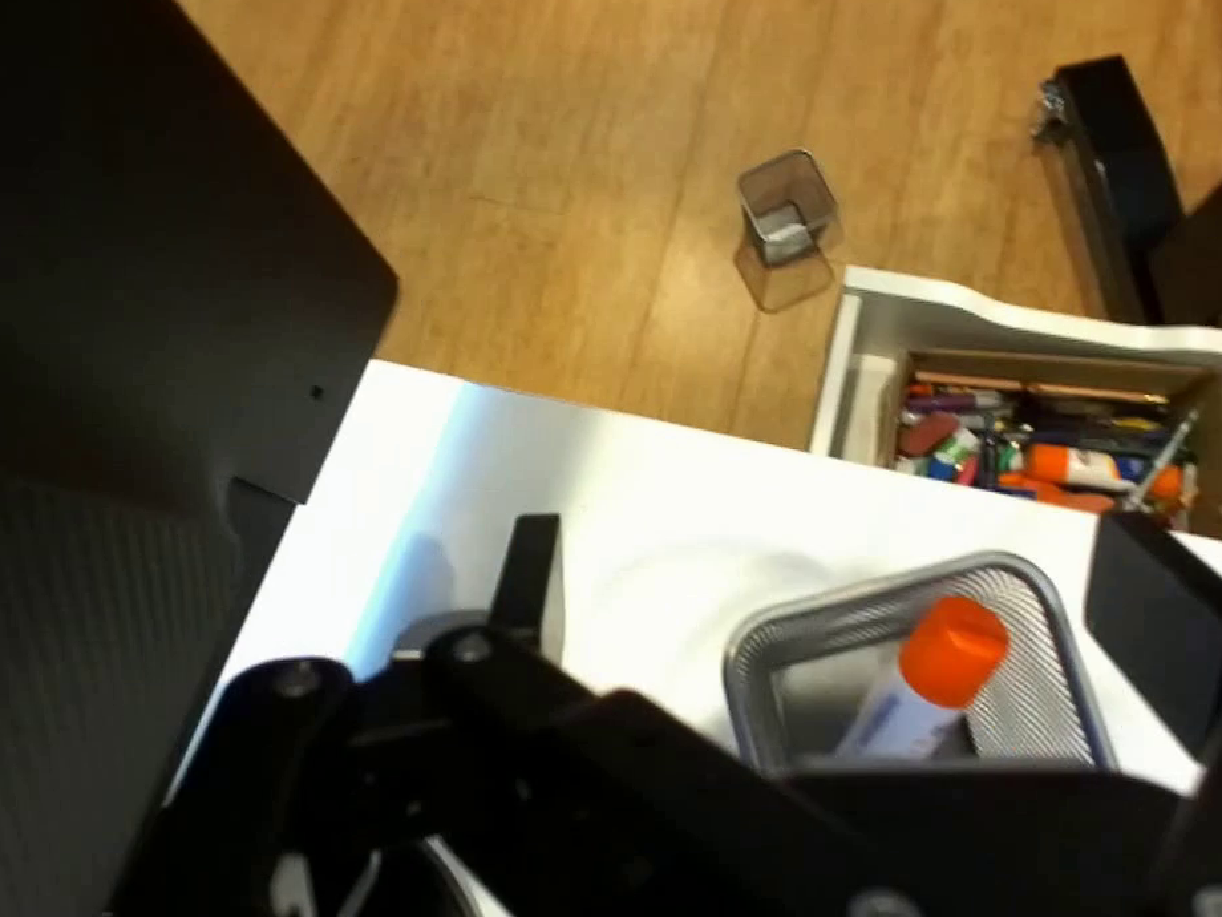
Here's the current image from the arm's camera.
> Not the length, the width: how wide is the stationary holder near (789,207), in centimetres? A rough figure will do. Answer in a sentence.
Side to side, the width of the stationary holder near (789,207) is about 14 cm.
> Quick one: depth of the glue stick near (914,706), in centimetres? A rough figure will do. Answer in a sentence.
Measured from the camera, the glue stick near (914,706) is 31 cm away.
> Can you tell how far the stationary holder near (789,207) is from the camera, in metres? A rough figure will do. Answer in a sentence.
Relative to the camera, the stationary holder near (789,207) sits at a depth of 1.18 m.
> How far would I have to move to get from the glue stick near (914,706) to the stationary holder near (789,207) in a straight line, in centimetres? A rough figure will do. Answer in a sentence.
The direct distance between the glue stick near (914,706) and the stationary holder near (789,207) works out to 95 cm.
